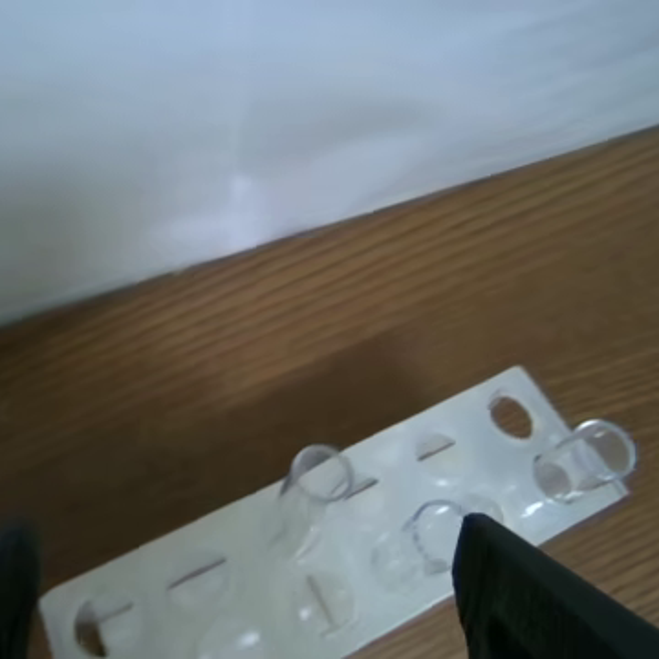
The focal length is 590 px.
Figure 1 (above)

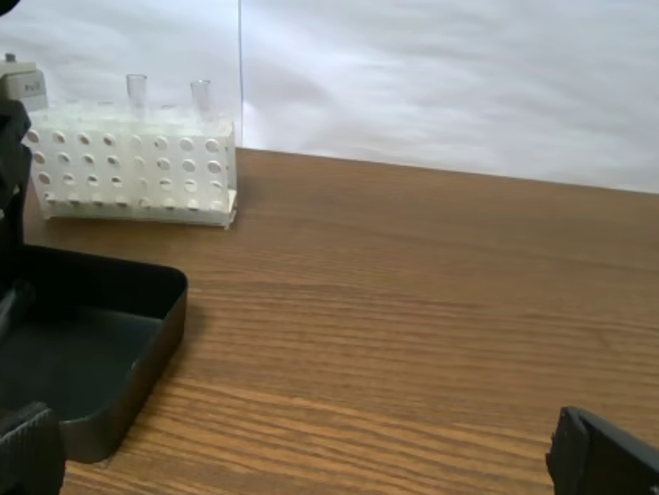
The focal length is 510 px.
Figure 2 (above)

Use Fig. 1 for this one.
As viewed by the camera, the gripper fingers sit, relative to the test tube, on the left.
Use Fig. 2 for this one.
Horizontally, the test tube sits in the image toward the left.
